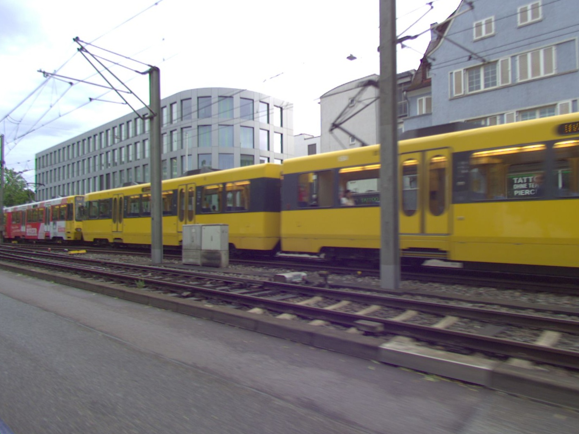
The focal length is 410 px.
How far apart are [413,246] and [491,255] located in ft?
6.21

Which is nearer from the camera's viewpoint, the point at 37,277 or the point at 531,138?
the point at 531,138

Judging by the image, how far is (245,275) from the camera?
38.2 ft

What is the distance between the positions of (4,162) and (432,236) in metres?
46.9

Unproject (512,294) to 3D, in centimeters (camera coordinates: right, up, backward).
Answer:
(451, -152, -799)

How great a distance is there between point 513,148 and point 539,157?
2296 mm

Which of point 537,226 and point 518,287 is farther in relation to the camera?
point 518,287

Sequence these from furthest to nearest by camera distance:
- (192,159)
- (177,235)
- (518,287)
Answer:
(192,159) > (177,235) > (518,287)

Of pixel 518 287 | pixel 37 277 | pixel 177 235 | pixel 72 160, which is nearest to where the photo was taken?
pixel 518 287

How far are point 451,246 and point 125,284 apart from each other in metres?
7.77

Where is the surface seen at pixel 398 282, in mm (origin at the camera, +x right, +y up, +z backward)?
(2393, -1388, -8802)

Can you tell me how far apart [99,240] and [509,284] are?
2273cm

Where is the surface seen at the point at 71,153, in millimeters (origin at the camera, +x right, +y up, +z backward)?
(-40842, 11488, -78906)

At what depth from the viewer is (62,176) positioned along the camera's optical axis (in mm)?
82283

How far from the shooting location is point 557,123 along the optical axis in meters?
7.81

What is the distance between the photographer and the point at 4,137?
141ft

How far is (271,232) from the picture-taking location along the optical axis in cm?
1375

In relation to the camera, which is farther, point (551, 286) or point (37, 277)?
point (37, 277)

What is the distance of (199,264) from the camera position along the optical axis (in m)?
14.1

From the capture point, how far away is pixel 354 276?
11.1m

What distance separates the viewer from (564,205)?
25.2 feet

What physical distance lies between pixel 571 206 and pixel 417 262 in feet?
11.9

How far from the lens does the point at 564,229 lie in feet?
25.1
